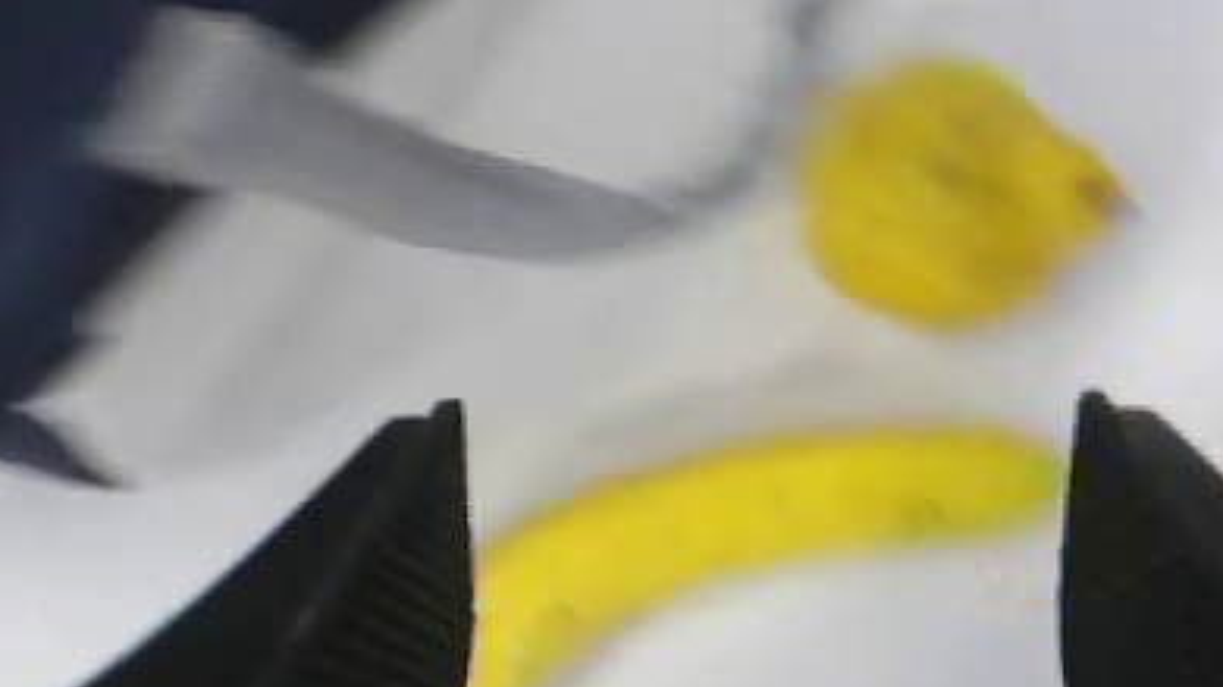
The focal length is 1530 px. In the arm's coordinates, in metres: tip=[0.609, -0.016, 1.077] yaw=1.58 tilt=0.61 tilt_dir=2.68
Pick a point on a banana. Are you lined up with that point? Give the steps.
Banana: at (747, 512)
Spot straight below the gripper: (412, 416)
Error right in the image ≈ 0.081 m
Error up in the image ≈ -0.026 m
Image right, in the arm's axes = (cos(yaw), sin(yaw)) = (cos(1.58), sin(1.58)) = (-0.009, 1.000)
Image up, in the arm's axes = (-sin(yaw), cos(yaw)) = (-1.000, -0.009)
Move = error right * image right + error up * image up = 0.081 * (-0.009, 1.000) + (-0.026) * (-1.000, -0.009) = (0.025, 0.081) m
New position = tip + move = (0.609, -0.016) + (0.025, 0.081) = (0.634, 0.065) m
Length of the move = sqrt(0.025^2 + 0.081^2) = 0.085 m
Lined up (within 0.02 m)? 0.085 >= 0.02, so no
